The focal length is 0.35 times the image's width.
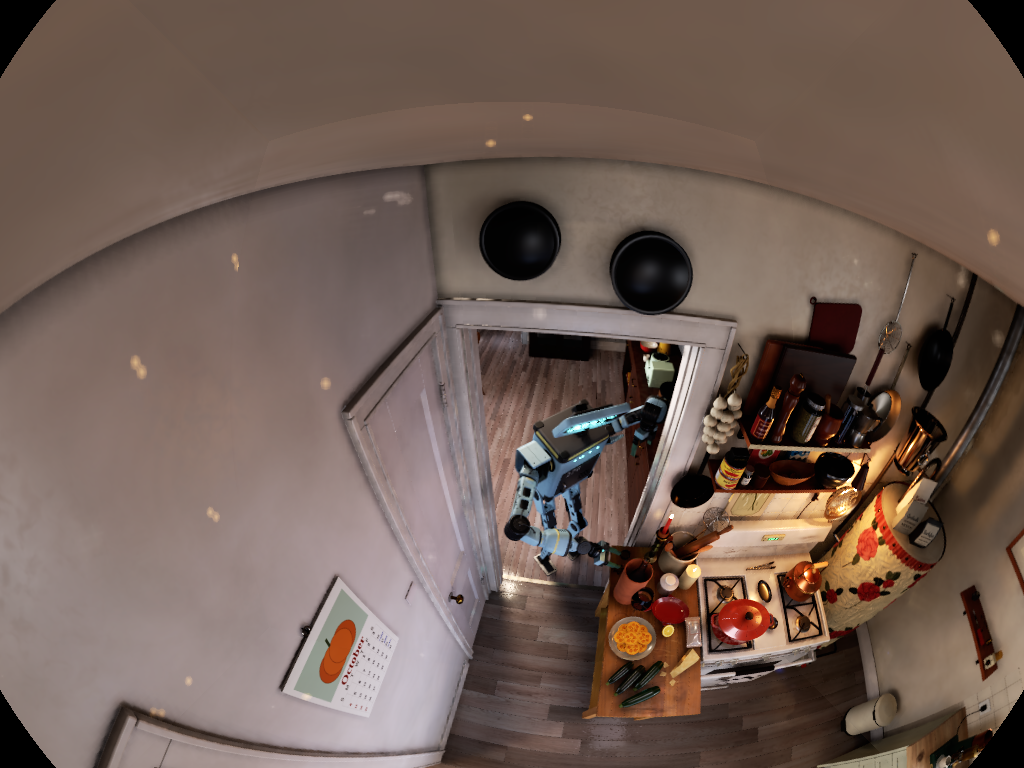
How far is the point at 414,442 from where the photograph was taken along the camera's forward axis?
1.068 meters

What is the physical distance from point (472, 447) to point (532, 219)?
0.927 metres

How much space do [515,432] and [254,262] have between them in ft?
11.222

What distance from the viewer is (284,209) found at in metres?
0.448

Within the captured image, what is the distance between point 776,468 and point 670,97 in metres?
1.498

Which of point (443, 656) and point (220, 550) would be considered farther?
point (443, 656)

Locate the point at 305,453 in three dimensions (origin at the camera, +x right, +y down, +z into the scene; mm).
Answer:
(-376, 127, 573)

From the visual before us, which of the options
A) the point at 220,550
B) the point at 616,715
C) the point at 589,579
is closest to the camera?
the point at 220,550

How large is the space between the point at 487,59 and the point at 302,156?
20.4 centimetres

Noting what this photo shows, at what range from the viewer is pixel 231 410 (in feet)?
1.324

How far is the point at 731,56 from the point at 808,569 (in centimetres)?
195.6

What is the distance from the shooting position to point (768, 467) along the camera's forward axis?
3.882ft

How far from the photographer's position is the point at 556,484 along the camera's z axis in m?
1.789

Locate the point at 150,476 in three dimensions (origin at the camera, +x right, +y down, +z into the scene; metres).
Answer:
(-0.433, 0.111, 0.264)

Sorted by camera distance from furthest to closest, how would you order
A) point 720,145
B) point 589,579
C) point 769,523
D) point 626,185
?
1. point 589,579
2. point 769,523
3. point 626,185
4. point 720,145

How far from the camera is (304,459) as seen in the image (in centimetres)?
57.0

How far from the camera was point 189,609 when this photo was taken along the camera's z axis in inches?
11.09

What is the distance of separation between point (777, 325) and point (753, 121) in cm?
110.9

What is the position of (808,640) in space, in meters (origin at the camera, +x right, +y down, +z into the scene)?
(1.423, 1.231, 0.980)

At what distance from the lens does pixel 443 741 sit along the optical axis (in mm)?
1309

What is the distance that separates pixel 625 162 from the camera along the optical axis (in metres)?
0.780

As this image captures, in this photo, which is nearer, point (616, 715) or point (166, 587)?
point (166, 587)

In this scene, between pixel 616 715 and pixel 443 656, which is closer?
pixel 616 715
